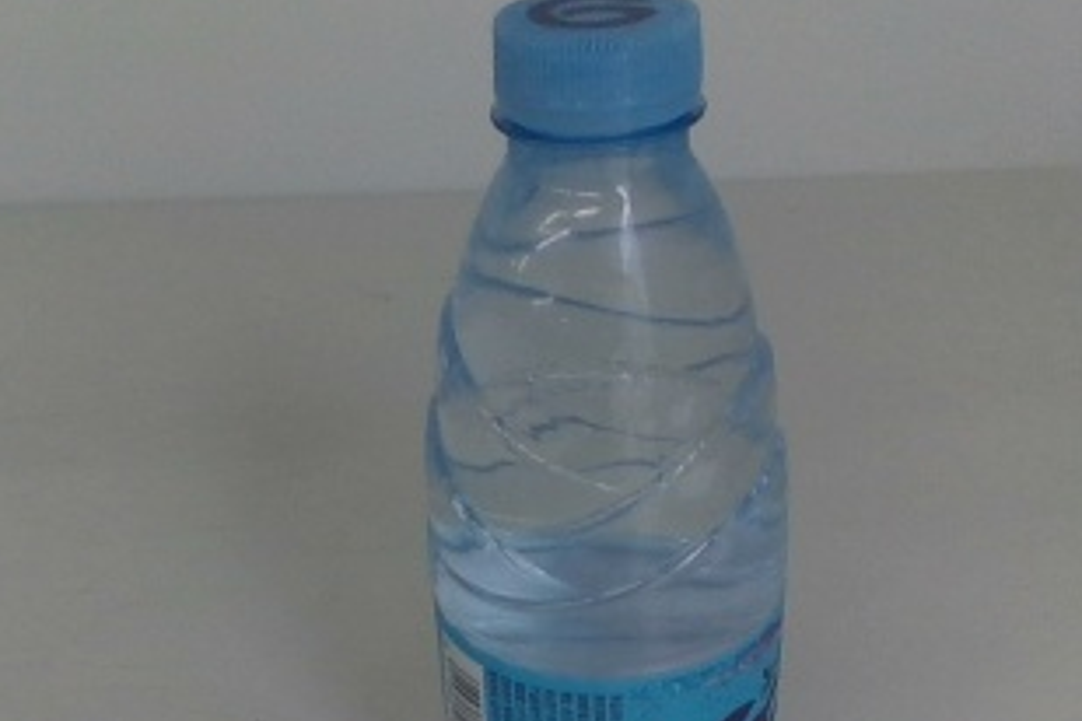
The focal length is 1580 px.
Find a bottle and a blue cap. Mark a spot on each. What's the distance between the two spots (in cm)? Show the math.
Bottle: pixel (604, 456), depth ≈ 25.1 cm
Blue cap: pixel (597, 43), depth ≈ 22.3 cm
Offset in the image plane ≈ 5.6 cm
Depth offset = 25.1 - 22.3 = 2.8 cm
Distance = sqrt(offset in the image plane^2 + depth offset^2) = sqrt(5.6^2 + 2.8^2) = 6.3 cm
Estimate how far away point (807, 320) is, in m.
0.510
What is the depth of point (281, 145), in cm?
60.5
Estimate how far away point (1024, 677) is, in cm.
35.8
